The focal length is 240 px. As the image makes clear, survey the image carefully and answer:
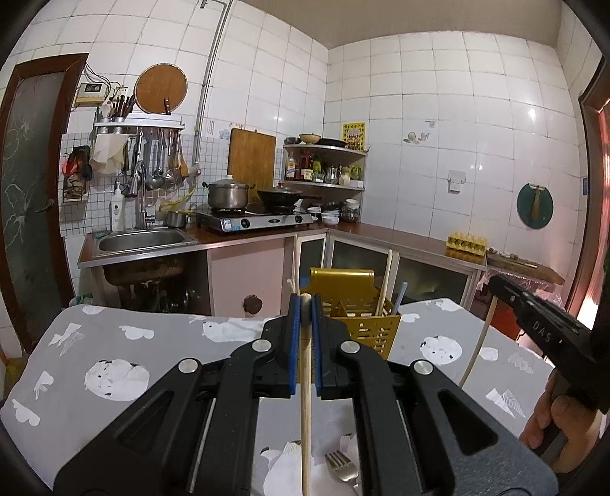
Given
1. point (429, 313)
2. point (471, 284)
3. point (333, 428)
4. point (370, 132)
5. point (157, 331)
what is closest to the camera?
point (333, 428)

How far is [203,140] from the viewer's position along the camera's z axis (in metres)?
1.401

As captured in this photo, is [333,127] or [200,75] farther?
[333,127]

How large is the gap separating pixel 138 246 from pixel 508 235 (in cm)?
230.3

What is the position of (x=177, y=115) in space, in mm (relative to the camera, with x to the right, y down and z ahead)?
(-819, -819, 1194)

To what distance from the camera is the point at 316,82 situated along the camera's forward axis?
2052 mm

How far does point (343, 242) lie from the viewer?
1629mm

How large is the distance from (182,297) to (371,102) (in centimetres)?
223.6

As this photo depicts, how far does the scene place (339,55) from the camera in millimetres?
1967

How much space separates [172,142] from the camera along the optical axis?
121.1 cm

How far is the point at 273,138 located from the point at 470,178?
5.324ft

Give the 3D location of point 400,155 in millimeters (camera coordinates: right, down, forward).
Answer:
(813, -743, 1795)

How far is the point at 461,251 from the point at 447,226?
1.162ft

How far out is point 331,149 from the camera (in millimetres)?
1885

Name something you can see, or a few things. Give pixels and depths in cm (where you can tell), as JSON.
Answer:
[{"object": "sink", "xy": [141, 240], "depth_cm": 95.5}, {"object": "yellow slotted utensil holder", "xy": [362, 317]}, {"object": "egg tray", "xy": [467, 242], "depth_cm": 128.9}, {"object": "wok", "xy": [278, 200], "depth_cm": 154.5}, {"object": "wooden chopstick", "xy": [305, 412]}, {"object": "metal fork", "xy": [341, 467]}]

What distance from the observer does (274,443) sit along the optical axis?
0.206 meters

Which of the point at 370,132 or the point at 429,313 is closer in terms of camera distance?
the point at 429,313

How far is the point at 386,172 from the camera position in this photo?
6.274 feet
